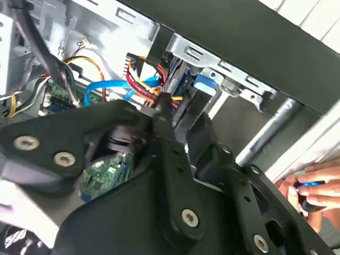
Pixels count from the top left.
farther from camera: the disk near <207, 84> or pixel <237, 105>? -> pixel <237, 105>
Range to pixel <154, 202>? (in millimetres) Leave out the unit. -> 70
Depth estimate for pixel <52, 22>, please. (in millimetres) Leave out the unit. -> 228
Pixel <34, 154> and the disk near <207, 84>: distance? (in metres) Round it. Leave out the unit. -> 0.12
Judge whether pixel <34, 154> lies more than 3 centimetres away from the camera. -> Yes
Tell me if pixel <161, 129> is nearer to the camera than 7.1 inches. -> Yes
